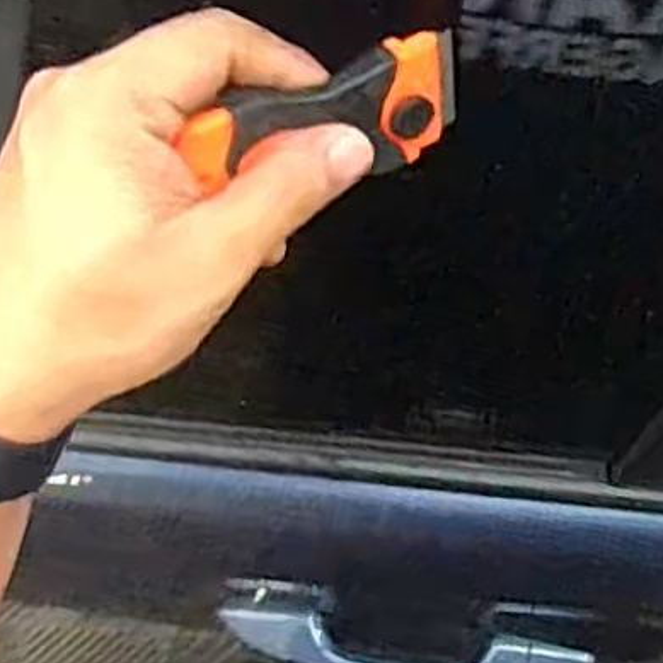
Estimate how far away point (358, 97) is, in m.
0.31
